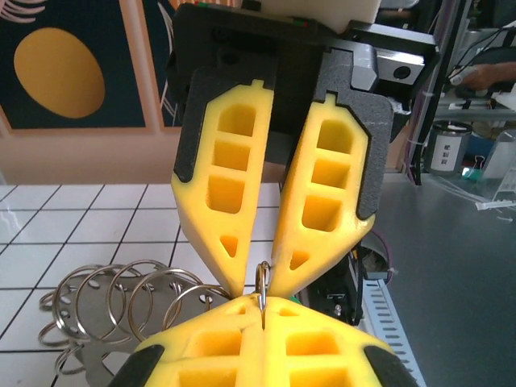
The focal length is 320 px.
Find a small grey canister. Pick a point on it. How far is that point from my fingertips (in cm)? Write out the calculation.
Where the fingertips would meet: pixel (261, 311), depth ≈ 9.4 cm
Small grey canister: pixel (448, 139), depth ≈ 69.5 cm
Forward = object depth − fingertip depth = 69.5 − 9.4 = 60.1 cm
Right of the fingertips ≈ 42.1 cm
Down from the fingertips ≈ -15.8 cm
Straight-line distance = √(forward² + right² + down²) = √(60.1² + 42.1² + (-15.8)²) = 75.1 cm
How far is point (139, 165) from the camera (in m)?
0.769
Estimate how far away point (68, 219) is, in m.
0.622
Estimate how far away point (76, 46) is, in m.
0.628
